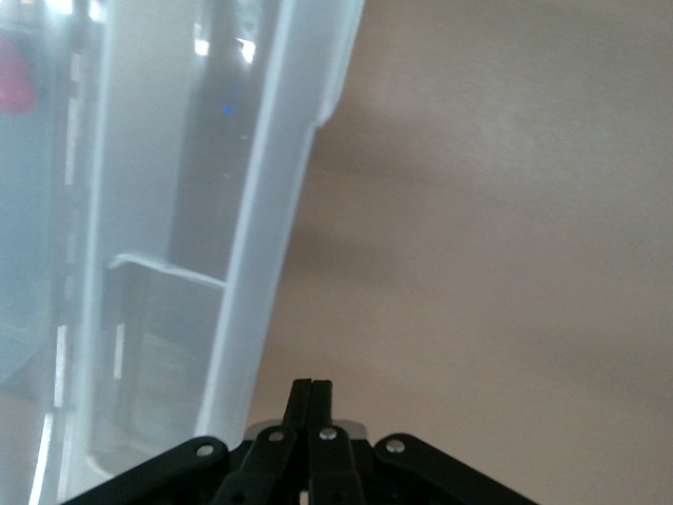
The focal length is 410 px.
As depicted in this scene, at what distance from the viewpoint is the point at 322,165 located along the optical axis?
284 millimetres

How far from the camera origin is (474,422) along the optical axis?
0.325m

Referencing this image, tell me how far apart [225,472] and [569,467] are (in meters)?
0.326

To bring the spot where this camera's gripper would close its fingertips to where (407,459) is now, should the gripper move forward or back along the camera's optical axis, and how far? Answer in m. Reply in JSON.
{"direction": "back", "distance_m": 0.060}

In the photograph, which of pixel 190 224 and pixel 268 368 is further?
pixel 268 368

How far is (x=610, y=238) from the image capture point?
0.269m

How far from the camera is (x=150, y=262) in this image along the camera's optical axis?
310 millimetres

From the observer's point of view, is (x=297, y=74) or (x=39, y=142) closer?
(x=297, y=74)

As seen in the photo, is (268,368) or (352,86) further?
(268,368)

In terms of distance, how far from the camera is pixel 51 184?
30.2cm

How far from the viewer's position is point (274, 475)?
9.5cm

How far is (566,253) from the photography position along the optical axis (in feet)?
0.907

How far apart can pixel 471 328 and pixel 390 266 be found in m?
0.077

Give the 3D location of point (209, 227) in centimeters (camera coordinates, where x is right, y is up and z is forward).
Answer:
(-9.5, 1.9, 29.9)

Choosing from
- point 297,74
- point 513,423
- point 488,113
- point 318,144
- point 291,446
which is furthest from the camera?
point 513,423

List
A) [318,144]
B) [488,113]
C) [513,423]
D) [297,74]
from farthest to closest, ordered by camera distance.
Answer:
[513,423] → [318,144] → [488,113] → [297,74]

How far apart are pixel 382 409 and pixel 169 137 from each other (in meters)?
0.265

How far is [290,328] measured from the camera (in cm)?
32.6

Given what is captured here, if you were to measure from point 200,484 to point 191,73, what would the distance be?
0.250 m

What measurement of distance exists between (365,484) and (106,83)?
29.6 centimetres

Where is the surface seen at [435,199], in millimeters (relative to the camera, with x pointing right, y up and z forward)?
(66, 38, 279)

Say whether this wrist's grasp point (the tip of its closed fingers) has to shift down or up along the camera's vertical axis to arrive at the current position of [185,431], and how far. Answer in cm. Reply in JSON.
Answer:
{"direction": "down", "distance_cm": 9.0}

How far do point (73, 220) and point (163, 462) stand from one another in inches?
10.70

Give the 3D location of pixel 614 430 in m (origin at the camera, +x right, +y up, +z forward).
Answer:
(0.211, -0.136, 0.309)

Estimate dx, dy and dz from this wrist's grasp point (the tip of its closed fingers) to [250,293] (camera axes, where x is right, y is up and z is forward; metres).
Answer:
(-0.031, 0.041, 0.031)

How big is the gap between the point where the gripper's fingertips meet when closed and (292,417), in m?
0.034

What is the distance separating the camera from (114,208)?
30.2 cm
